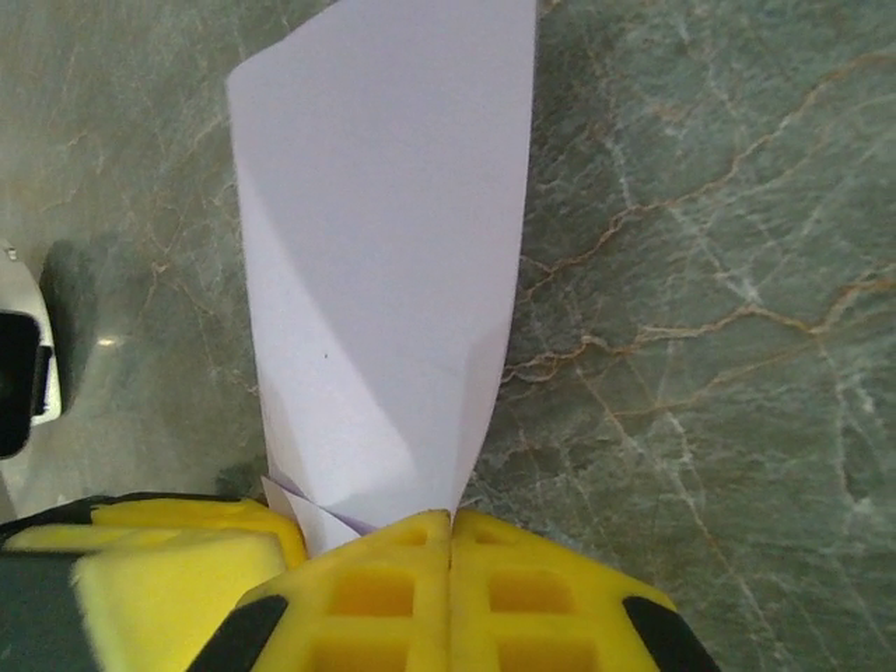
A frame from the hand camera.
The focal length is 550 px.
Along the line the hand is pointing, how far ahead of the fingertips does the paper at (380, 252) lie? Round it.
Roughly 5 centimetres.
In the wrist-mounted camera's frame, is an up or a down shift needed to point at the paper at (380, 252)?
Up.
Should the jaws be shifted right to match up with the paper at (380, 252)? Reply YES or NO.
NO
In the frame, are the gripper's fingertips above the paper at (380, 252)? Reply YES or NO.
NO.
